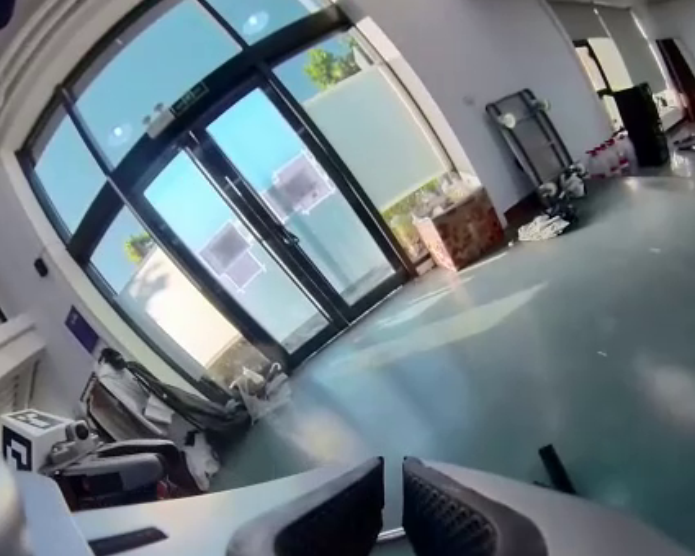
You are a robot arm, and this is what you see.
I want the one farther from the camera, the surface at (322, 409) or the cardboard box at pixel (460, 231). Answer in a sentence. The cardboard box at pixel (460, 231) is further.
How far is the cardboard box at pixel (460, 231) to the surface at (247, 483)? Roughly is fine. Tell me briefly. Somewhere around 2.6 meters.
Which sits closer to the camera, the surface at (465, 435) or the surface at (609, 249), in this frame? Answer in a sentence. It's the surface at (465, 435).
